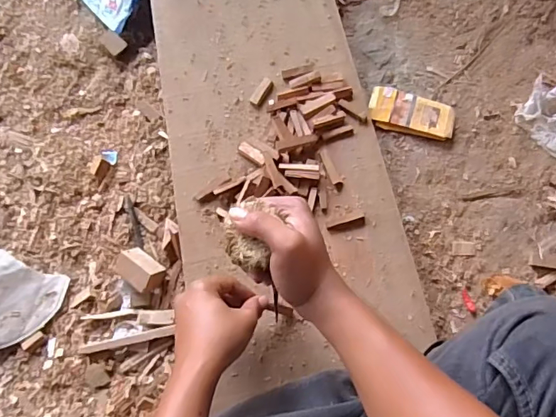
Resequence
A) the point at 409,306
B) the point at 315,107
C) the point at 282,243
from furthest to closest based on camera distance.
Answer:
the point at 315,107 > the point at 409,306 > the point at 282,243

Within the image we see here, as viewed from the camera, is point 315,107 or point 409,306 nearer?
point 409,306

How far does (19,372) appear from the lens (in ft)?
2.13

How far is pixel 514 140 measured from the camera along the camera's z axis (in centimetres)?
66.1

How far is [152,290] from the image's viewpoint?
65.6cm

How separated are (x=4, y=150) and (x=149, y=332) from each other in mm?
363

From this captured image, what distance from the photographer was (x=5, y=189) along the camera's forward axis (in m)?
0.73

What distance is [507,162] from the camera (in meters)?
0.65

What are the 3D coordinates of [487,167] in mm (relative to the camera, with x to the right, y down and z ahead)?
(298, -59, 657)

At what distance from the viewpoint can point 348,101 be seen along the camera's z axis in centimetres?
66.3

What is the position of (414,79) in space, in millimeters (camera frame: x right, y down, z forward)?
(209, -197, 709)

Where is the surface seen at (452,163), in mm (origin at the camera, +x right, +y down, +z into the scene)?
(249, -64, 661)

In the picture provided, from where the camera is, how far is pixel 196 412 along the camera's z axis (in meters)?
0.42

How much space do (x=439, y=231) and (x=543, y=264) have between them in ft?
0.45

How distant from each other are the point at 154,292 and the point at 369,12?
54.4cm

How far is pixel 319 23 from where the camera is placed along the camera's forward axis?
71.4 centimetres

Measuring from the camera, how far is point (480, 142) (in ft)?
2.19

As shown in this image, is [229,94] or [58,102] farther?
[58,102]

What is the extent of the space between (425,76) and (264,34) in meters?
0.25

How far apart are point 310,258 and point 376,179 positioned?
28.1 cm

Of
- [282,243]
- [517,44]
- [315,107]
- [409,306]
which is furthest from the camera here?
[517,44]

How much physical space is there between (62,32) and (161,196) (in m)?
0.37

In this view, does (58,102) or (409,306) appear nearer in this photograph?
(409,306)
